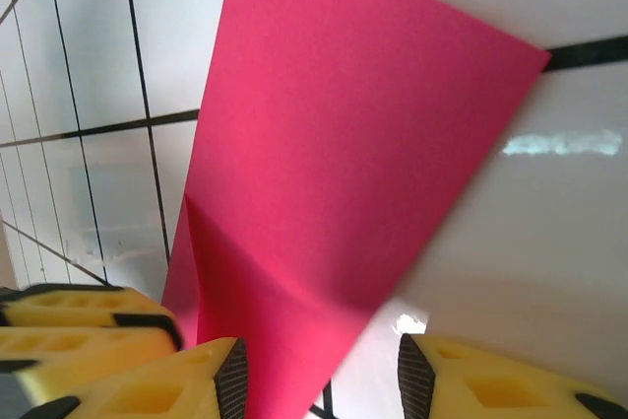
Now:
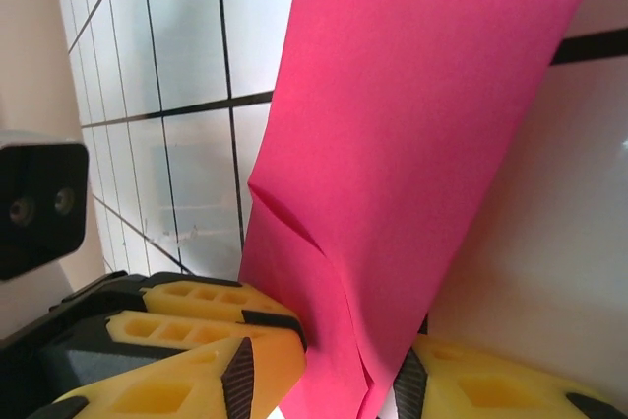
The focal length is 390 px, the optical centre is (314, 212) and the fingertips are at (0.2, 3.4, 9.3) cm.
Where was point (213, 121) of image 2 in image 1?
[135, 140]
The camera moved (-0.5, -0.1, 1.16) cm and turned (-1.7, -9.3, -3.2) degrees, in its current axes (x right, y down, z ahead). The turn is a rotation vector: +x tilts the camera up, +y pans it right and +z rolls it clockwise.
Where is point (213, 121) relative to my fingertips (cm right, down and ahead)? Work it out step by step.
Same point in image 1: (135, 140)
Lens distortion: small
Corrected for the turn = (135, 140) rotated by (1.7, 9.3, 3.2) degrees = (210, 125)
Shift in y = 125 - 121 = 4 px, too small to triangulate
Estimated depth: about 18.0 cm
Right of the camera = (x - centre x) * depth / focal length = (213 - 314) * 18.0 / 390 = -4.7 cm
Down from the camera = (y - centre y) * depth / focal length = (121 - 212) * 18.0 / 390 = -4.2 cm
From the fingertips = (right, down, depth) - fingertips = (-4.7, -4.2, 18.0) - (0.2, 3.4, 9.3) = (-4.9, -7.6, 8.7) cm
Between the fingers? no
